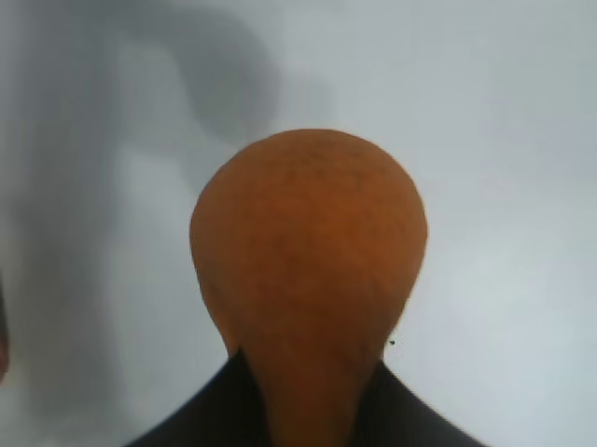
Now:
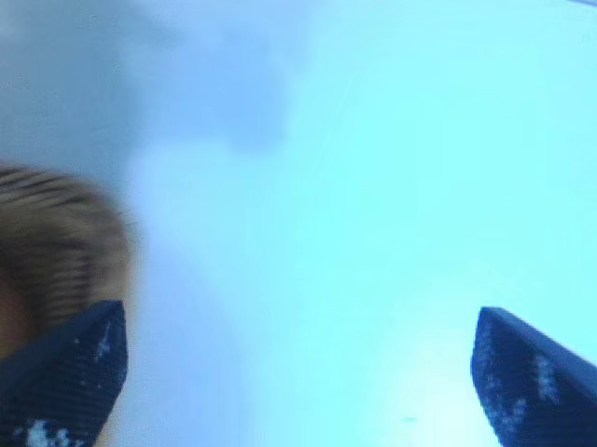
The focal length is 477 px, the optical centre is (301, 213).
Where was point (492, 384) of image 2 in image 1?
on the gripper
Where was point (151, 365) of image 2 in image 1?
out of view
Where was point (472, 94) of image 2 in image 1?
out of view
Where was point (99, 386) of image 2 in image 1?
on the gripper
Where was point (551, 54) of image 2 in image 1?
out of view
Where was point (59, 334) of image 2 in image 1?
on the gripper
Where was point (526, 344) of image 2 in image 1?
on the gripper
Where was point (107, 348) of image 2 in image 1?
on the gripper
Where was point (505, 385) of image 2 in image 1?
on the gripper
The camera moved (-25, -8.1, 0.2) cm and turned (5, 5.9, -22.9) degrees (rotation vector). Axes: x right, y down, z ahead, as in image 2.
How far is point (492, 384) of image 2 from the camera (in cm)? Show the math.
In image 1: it moves with the camera, so can't triangulate
Estimated depth ≈ 11.2 cm
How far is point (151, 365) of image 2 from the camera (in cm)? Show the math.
In image 1: out of view, so can't triangulate
Estimated depth ≈ 26.5 cm
